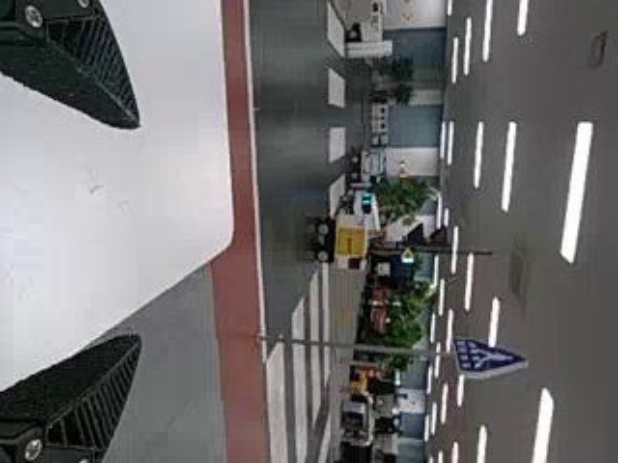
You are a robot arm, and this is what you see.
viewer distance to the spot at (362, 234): 555.8 cm.
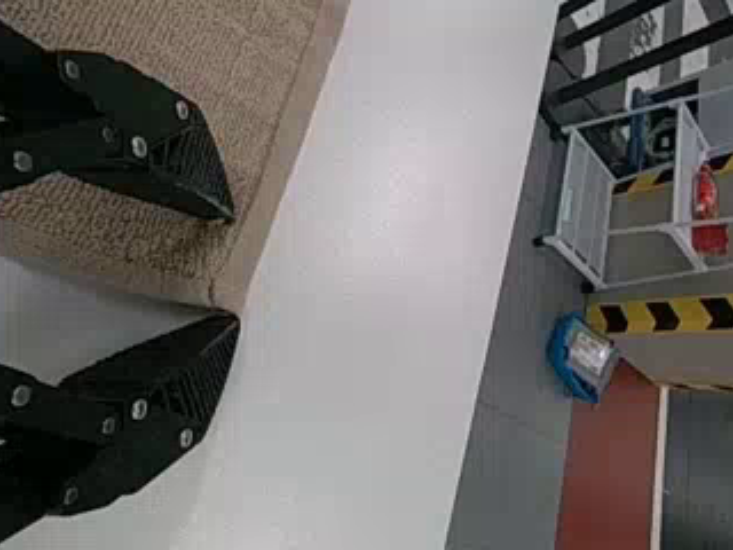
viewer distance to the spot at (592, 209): 196.5 cm.
